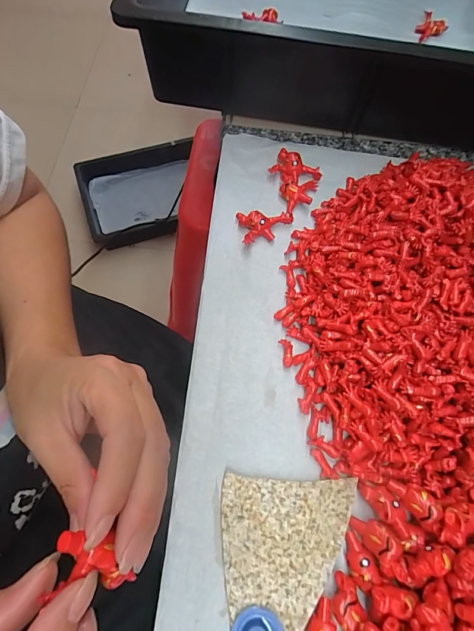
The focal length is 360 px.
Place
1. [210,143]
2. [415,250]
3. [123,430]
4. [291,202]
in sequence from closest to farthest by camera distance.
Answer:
[123,430]
[415,250]
[291,202]
[210,143]

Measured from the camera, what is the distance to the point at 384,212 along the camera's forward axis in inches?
11.68

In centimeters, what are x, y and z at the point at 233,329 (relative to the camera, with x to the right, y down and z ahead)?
(-0.3, 1.0, 28.1)

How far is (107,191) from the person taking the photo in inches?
46.79

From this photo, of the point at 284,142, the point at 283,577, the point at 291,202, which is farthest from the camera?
the point at 284,142

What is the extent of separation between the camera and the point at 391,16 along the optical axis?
0.439m

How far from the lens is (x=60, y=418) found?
17.1cm

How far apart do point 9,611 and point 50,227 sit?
0.265 m

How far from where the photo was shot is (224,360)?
0.888 ft

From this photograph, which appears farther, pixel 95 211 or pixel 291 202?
pixel 95 211

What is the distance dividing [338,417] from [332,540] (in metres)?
0.073

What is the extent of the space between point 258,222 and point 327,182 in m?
0.090

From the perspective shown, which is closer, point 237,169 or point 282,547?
point 282,547

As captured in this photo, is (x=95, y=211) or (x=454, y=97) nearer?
(x=454, y=97)

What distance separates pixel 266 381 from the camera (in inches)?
10.56

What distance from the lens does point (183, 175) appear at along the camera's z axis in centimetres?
121.5

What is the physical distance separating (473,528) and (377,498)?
5.1 cm

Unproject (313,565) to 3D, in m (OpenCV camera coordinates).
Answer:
(0.046, 0.150, 0.223)

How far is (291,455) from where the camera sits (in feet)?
0.828

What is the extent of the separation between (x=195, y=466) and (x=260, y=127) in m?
0.323

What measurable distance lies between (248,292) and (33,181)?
22.1 centimetres

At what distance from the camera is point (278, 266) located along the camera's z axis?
0.306 metres

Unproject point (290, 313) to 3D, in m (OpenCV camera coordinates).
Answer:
(0.042, -0.002, 0.286)
